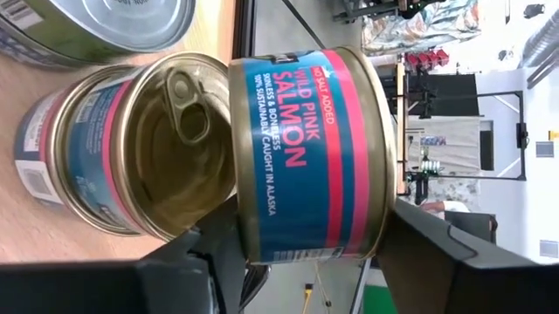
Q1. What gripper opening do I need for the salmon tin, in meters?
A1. About 0.045 m

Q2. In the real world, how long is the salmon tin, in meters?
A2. About 0.069 m

